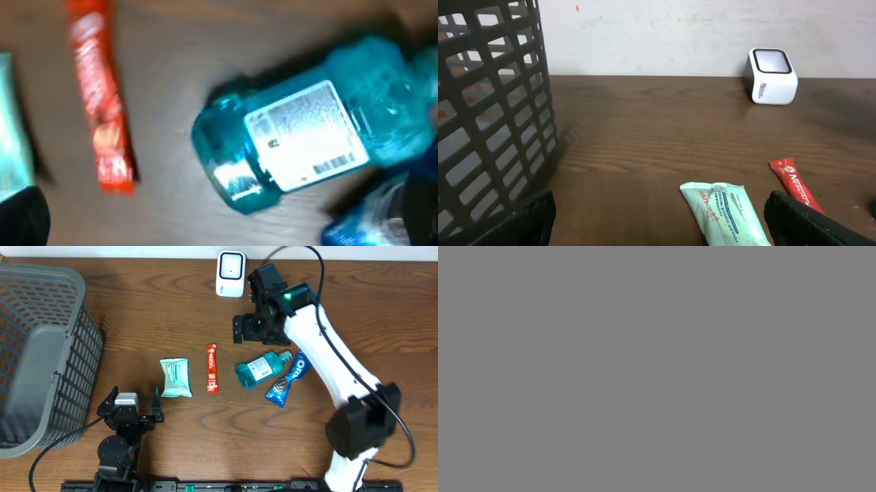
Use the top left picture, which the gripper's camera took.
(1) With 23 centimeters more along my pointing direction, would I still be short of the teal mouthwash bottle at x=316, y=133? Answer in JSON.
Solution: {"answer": false}
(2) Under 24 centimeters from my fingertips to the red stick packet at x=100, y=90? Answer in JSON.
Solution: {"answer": true}
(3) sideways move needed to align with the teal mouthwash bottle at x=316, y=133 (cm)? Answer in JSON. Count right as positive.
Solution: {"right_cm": 5.7}
